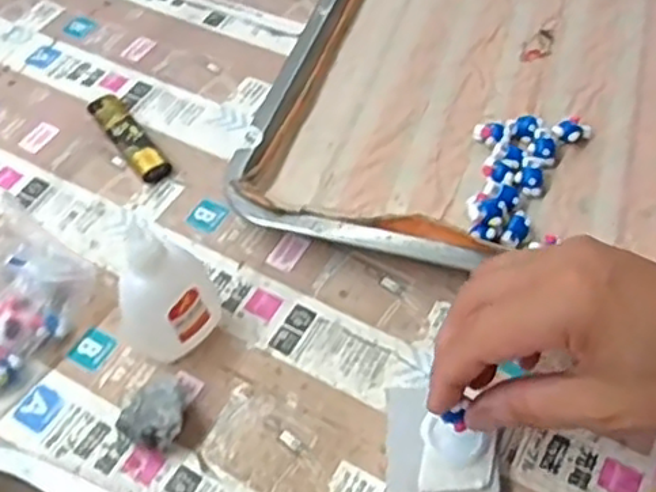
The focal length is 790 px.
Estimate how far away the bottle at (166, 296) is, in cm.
36.7
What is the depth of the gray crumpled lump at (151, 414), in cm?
36.4
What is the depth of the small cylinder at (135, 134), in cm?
49.0
